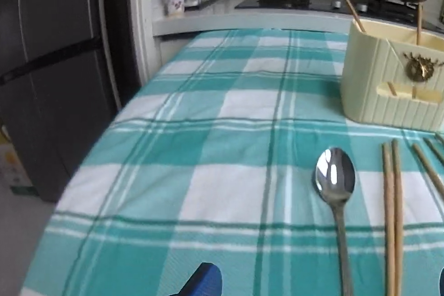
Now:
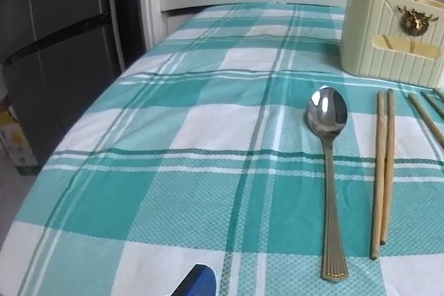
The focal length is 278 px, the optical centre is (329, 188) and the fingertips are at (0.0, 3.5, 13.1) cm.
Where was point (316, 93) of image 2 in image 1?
[323, 157]
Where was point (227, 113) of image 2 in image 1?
[233, 176]
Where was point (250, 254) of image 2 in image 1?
out of view
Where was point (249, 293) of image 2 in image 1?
out of view
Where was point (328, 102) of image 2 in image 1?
[336, 169]
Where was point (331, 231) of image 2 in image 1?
out of view
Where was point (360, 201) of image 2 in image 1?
[373, 276]
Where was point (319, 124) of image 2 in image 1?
[329, 193]
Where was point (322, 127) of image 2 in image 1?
[333, 195]
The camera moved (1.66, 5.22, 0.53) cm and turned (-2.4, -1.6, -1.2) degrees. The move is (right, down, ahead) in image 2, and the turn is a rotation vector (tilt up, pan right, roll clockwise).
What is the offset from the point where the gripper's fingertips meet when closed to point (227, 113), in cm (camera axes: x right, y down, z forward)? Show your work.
Same point in image 1: (233, 176)
Lens distortion: too large to triangulate
Estimated depth ≈ 26.7 cm
Right of the camera ≈ -10.6 cm
Down from the camera ≈ -7.9 cm
From the fingertips = (right, down, depth) − fingertips = (-10.6, -7.9, 26.7) − (0.0, 3.5, 13.1) = (-10.6, -11.4, 13.6) cm
Between the fingers? no
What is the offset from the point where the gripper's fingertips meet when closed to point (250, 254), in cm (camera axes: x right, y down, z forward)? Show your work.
Same point in image 1: out of view, so can't triangulate
Estimated depth ≈ 16.5 cm
Right of the camera ≈ -4.9 cm
Down from the camera ≈ 4.1 cm
From the fingertips = (right, down, depth) − fingertips = (-4.9, 4.1, 16.5) − (0.0, 3.5, 13.1) = (-4.9, 0.6, 3.4) cm
Between the fingers? no
